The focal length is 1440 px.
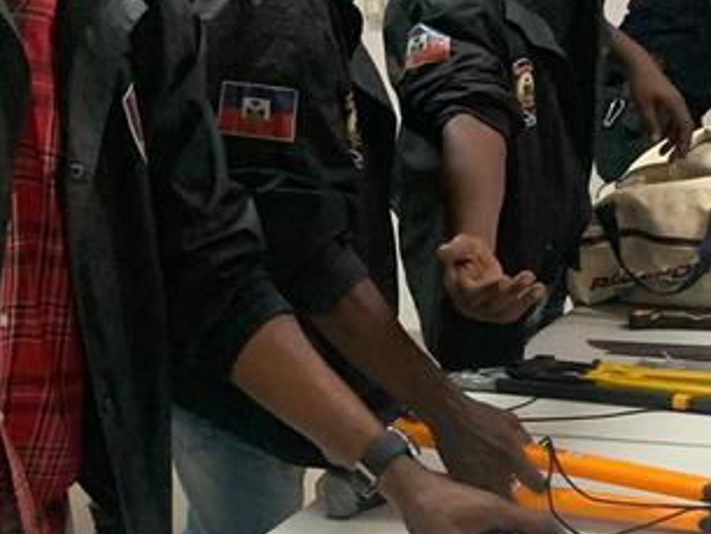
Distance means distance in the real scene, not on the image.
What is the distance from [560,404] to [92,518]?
707 millimetres

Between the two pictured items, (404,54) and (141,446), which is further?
(404,54)

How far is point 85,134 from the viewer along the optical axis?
3.84 feet

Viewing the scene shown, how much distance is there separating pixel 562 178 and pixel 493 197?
11.1 inches

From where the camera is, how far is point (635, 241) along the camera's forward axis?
231cm

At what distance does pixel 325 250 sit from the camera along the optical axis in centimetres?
152

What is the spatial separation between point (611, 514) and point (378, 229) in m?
0.57

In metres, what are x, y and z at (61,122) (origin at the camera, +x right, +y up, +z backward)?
(-0.24, 0.12, -1.19)

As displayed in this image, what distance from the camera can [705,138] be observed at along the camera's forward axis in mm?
2446

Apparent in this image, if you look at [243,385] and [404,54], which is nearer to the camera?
[243,385]

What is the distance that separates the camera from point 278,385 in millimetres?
1312

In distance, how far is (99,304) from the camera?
47.0 inches

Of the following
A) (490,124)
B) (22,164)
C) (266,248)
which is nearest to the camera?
(22,164)

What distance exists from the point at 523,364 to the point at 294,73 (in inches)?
24.1

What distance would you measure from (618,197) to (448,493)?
1235mm

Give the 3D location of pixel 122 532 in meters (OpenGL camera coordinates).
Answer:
(-0.22, -0.25, -1.32)

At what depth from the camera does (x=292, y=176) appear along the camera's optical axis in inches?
59.3

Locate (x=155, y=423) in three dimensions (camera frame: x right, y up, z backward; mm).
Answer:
(-179, -140, -1277)

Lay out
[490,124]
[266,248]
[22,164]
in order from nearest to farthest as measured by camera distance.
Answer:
[22,164] → [266,248] → [490,124]

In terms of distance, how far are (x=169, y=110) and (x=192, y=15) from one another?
0.11 m

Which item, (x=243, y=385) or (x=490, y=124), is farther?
(x=490, y=124)

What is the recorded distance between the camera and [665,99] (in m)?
2.52

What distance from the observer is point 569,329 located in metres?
2.26
